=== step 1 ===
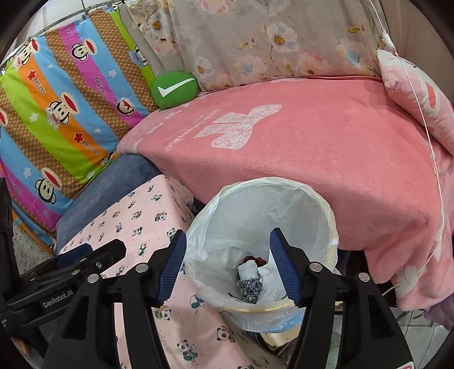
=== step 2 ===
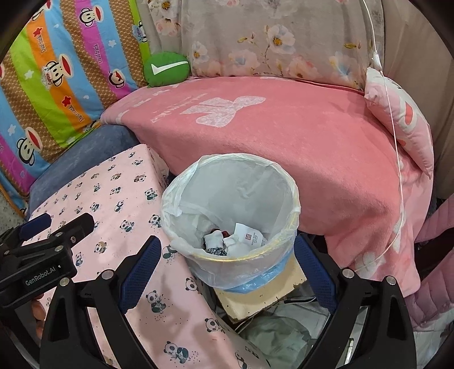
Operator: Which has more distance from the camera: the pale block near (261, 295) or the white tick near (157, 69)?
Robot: the white tick
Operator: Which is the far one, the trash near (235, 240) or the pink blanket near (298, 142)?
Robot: the trash
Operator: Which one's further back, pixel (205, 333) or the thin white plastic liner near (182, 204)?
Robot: the thin white plastic liner near (182, 204)
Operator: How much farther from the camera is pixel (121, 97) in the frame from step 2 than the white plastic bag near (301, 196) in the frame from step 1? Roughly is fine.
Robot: 63 centimeters
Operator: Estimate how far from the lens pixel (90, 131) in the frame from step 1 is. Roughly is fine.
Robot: roughly 78 centimeters
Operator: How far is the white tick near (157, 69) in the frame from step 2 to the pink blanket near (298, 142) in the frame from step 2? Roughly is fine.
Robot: roughly 117 centimeters
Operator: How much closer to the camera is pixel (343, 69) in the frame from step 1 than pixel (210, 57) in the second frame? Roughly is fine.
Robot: 38 centimeters
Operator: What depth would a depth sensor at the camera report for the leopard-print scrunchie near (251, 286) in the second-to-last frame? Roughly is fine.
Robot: roughly 36 centimeters
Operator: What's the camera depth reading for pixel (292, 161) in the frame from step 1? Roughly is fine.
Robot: roughly 31 centimeters
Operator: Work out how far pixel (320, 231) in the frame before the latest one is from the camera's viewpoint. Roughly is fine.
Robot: roughly 25 centimeters
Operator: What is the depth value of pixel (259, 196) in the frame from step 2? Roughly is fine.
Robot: roughly 42 centimeters
